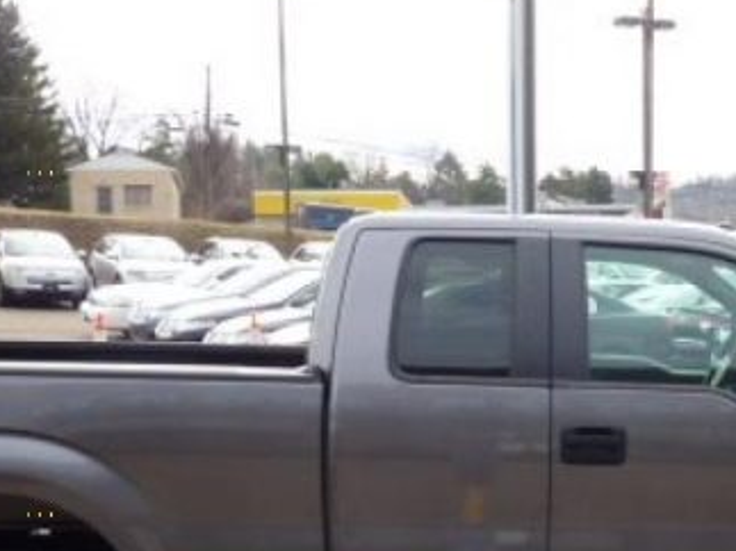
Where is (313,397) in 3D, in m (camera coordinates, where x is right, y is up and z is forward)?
(-0.17, -0.39, 4.66)

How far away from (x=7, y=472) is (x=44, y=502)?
0.48ft

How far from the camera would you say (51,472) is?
464 cm

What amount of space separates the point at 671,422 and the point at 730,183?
7598 centimetres

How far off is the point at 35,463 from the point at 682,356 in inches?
83.0

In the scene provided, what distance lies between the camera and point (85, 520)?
4.65 m

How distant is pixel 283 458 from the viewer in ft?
15.2

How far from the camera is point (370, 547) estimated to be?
4.63m

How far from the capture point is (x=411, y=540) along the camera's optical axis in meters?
4.62

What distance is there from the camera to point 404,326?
15.7 feet

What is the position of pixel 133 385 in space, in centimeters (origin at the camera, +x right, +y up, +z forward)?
(-75, -36, 469)

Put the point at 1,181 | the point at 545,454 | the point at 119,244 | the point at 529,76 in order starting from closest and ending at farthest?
the point at 545,454 < the point at 529,76 < the point at 119,244 < the point at 1,181

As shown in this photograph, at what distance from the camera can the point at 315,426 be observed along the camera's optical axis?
4.63m

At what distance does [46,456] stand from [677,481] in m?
2.01

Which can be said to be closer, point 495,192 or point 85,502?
point 85,502

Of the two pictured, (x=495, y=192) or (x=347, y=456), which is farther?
(x=495, y=192)

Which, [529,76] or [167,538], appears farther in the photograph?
[529,76]

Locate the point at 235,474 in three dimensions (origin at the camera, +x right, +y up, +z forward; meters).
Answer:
(-0.42, -0.64, 4.64)

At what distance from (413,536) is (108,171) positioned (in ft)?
240

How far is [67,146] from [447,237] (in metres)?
75.2

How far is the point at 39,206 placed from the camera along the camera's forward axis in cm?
7330

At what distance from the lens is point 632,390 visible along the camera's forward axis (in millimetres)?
4623

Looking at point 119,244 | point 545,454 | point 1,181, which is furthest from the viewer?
point 1,181
